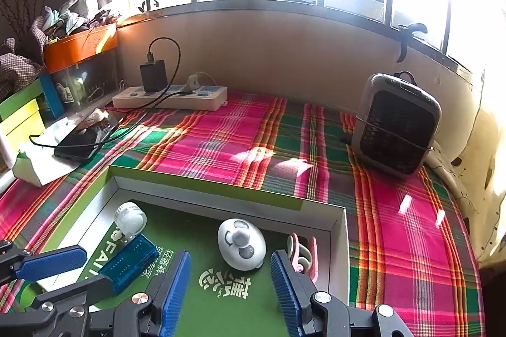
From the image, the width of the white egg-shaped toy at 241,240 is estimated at 38 mm.
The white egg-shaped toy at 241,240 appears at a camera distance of 164 mm.
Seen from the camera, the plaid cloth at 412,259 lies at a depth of 165 mm.
